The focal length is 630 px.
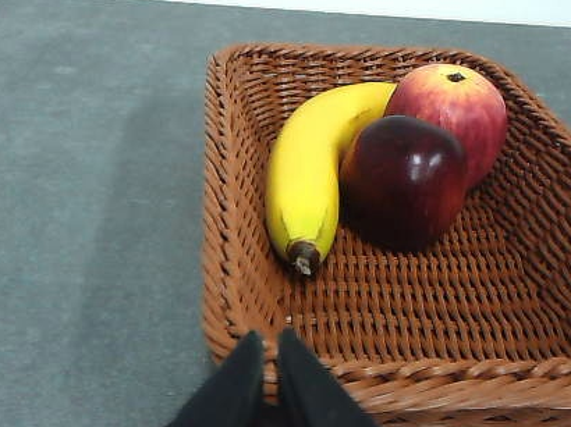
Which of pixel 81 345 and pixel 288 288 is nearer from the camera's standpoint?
pixel 81 345

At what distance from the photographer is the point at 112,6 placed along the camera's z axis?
2.198 feet

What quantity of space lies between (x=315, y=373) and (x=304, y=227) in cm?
18.2

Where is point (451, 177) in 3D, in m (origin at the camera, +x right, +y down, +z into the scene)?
(0.080, -0.017, 0.306)

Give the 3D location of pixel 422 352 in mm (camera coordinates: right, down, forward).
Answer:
(58, 59, 272)

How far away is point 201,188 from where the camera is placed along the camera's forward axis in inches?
15.13

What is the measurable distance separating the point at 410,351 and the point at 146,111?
28.3 cm

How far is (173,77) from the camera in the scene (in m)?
0.525

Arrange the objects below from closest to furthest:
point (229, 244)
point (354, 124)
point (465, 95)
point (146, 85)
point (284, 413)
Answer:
point (284, 413)
point (229, 244)
point (465, 95)
point (354, 124)
point (146, 85)

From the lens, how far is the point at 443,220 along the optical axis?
1.026ft

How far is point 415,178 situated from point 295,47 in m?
0.165

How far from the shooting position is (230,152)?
29.4 centimetres

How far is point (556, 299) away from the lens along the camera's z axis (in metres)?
0.300

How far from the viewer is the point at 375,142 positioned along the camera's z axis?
12.38 inches

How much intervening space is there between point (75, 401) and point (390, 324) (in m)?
0.135

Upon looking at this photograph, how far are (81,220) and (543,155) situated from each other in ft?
0.830

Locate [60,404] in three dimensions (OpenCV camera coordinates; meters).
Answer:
(-0.087, 0.074, 0.247)

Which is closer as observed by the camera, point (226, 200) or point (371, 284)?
point (226, 200)

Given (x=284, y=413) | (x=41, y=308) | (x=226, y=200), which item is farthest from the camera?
(x=41, y=308)

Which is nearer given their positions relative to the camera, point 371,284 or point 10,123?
point 371,284

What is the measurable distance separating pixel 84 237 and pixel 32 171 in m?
0.079

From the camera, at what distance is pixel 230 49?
41.0 cm

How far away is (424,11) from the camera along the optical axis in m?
0.715
